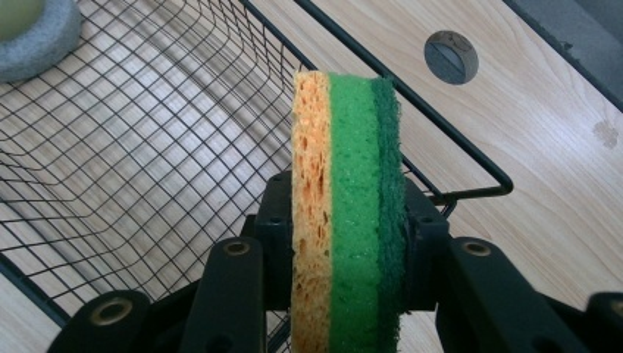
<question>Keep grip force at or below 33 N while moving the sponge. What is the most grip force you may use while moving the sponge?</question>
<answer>33 N</answer>
<question>does the spot at pixel (88, 131) sit further than 10 centimetres away from the lens
Write 1 for yes and 0 for no.</question>
<answer>1</answer>
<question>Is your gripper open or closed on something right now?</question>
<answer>Closed on a sponge</answer>
<question>Which is at less depth: the spot at pixel (293, 293) or the spot at pixel (206, 140)? Reply in plain English.</question>
<answer>Of the spot at pixel (293, 293) and the spot at pixel (206, 140), the lower depth value goes to the spot at pixel (293, 293).</answer>
<question>How much extra distance from the camera does the spot at pixel (567, 297) have compared with the spot at pixel (80, 202)? In centimeters, please. Reply in plain English.</question>
<answer>The extra depth of the spot at pixel (567, 297) over the spot at pixel (80, 202) is 4.6 centimetres.</answer>
<question>Tell me how far into the scene the sponge at (347, 199) sits, measured from the camera. In centimeters, please. Reply in plain English.</question>
<answer>The depth of the sponge at (347, 199) is 7.4 centimetres.</answer>
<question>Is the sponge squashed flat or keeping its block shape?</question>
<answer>It is keeping its block shape.</answer>
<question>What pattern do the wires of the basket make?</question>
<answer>The wires cross to make a grid-like mesh.</answer>
